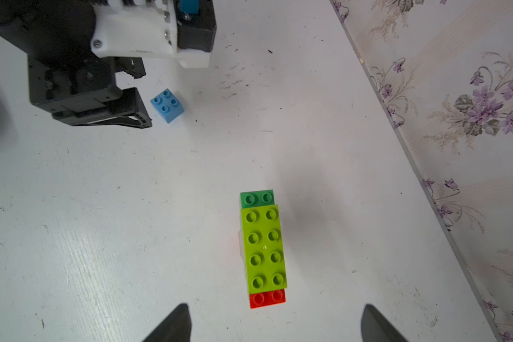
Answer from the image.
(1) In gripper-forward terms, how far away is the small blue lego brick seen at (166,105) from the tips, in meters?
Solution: About 0.283 m, forward only.
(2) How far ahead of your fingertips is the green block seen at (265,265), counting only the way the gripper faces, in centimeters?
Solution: 7.5 cm along the approach axis.
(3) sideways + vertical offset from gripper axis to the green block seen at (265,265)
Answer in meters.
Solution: It's 0.006 m to the left and 0.044 m down.
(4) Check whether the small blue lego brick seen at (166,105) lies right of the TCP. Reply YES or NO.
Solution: NO
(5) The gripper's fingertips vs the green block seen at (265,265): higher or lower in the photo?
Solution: In the photo, the gripper's fingertips appear lower than the green block seen at (265,265).
